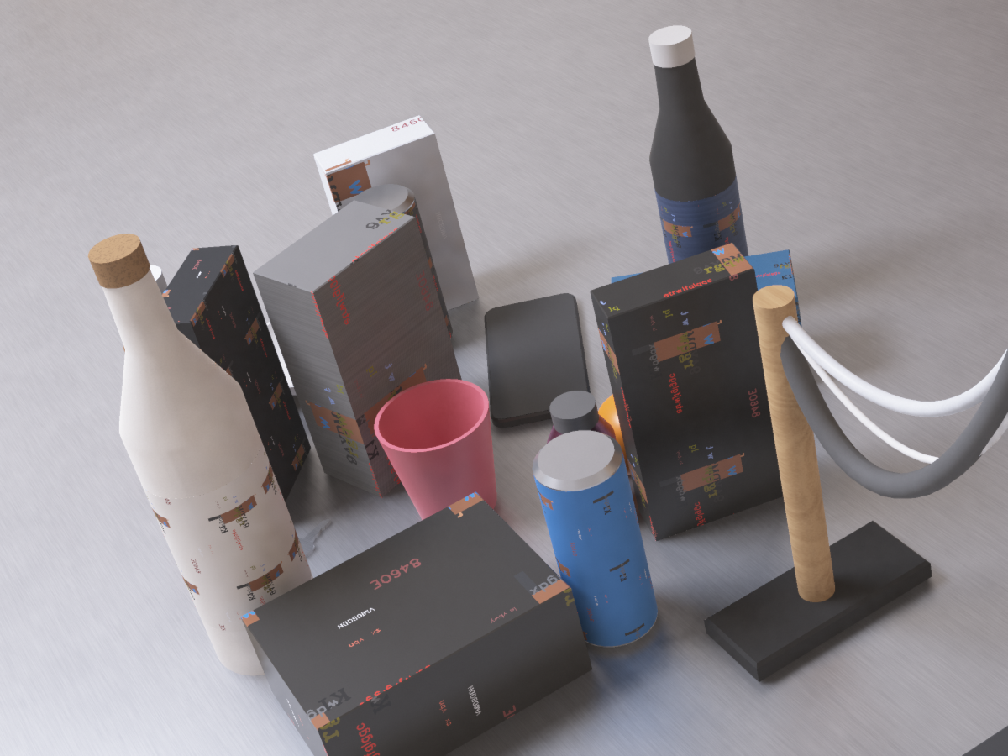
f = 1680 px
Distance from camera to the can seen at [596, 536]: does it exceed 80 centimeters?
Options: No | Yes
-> Yes
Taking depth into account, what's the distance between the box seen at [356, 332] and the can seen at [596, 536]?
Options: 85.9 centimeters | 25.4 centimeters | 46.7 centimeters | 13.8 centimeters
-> 25.4 centimeters
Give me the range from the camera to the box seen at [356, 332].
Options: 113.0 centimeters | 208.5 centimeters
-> 113.0 centimeters
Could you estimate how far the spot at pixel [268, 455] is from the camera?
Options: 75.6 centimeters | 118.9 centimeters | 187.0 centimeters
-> 118.9 centimeters
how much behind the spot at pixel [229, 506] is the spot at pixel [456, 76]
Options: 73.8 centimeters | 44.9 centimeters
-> 73.8 centimeters
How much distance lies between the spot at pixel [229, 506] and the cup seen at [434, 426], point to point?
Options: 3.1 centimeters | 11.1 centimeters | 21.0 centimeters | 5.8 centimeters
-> 21.0 centimeters
